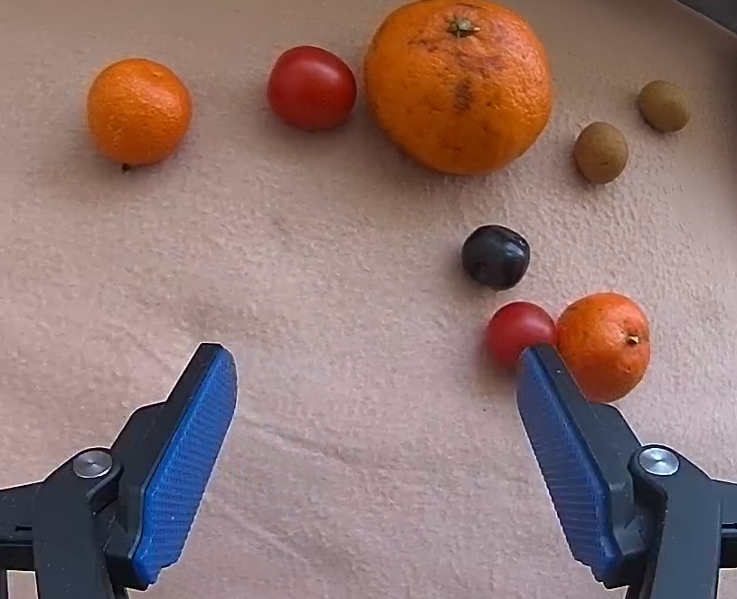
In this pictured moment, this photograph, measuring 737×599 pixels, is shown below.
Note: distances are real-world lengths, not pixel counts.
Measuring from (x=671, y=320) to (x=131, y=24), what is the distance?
26.4 cm

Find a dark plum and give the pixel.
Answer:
[494,254]

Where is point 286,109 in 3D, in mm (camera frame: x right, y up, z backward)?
(-29, 66, -185)

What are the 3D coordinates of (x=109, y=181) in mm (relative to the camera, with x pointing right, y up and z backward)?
(-88, 37, -171)

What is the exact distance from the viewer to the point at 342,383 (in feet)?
0.583

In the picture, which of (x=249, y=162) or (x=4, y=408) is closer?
(x=4, y=408)

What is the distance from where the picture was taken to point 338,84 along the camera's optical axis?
184 mm

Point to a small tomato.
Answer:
(518,333)

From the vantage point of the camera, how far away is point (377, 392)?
0.180 metres

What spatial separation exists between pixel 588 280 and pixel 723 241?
0.105 meters

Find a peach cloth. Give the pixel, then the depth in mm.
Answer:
(29,295), 153 mm

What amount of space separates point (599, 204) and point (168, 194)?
0.589 feet

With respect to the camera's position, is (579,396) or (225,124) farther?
(225,124)

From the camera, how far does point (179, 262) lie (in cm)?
17.2

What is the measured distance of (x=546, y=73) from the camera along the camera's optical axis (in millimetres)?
183

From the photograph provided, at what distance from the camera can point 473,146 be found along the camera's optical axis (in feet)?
0.596

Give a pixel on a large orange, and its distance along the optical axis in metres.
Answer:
(458, 85), 0.171 metres

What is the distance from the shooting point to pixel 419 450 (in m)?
0.178

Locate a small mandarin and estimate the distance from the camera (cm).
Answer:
(137,109), 15.4 cm

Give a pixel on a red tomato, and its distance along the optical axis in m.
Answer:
(309, 88), 0.181 m

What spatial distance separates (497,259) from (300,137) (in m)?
0.084

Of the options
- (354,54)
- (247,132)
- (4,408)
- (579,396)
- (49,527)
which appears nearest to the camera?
(49,527)

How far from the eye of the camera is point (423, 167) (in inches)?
8.23
